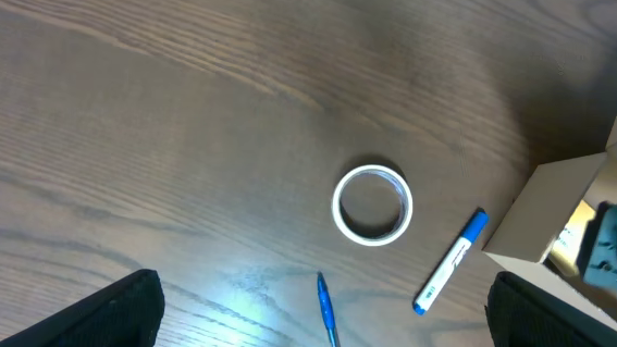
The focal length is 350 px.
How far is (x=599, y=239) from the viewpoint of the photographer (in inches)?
10.03

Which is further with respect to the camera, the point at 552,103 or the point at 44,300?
the point at 552,103

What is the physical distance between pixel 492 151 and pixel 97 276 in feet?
1.598

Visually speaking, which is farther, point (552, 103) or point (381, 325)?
point (552, 103)

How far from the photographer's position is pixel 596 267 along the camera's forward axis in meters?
0.260

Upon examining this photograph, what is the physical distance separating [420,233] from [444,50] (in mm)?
235

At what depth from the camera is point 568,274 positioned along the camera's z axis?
401 mm

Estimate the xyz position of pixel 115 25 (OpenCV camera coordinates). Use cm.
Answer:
(-23.6, -18.2, 43.5)

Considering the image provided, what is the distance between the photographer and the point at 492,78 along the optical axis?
17.37 inches

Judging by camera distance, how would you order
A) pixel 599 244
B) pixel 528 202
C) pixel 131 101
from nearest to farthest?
pixel 599 244 → pixel 528 202 → pixel 131 101

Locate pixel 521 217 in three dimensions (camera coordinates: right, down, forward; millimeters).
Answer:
(238, 49, 384)

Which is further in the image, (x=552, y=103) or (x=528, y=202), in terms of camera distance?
(x=552, y=103)

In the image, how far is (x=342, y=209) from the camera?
0.418 m

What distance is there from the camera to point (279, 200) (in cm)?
41.7

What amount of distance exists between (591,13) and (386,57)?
294 millimetres

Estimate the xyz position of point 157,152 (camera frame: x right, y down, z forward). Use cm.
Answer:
(-17.7, -2.4, 42.0)

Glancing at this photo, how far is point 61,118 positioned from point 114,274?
19.4 centimetres

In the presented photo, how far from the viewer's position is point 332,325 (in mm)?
398

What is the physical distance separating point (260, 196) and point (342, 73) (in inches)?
7.13

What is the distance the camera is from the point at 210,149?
0.422 meters

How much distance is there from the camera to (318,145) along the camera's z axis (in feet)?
1.397

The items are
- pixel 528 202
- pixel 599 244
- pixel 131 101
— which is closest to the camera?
pixel 599 244

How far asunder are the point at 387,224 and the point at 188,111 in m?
0.273
